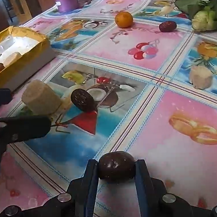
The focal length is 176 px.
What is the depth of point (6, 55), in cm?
30.5
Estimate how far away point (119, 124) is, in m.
0.163
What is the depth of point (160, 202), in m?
0.075
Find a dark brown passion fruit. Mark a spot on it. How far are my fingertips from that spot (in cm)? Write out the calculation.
Where the fingertips would meet: pixel (115, 167), depth: about 12.9 cm
Dark brown passion fruit: pixel (116, 165), depth: about 11.1 cm
Ahead = object depth - fingertip depth = 11.1 - 12.9 = -1.8 cm
Right of the fingertips: about 0.0 cm
Down from the fingertips: about -0.6 cm
Total distance = sqrt(ahead^2 + right^2 + down^2) = sqrt((-1.8)^2 + 0.0^2 + (-0.6)^2) = 1.9 cm
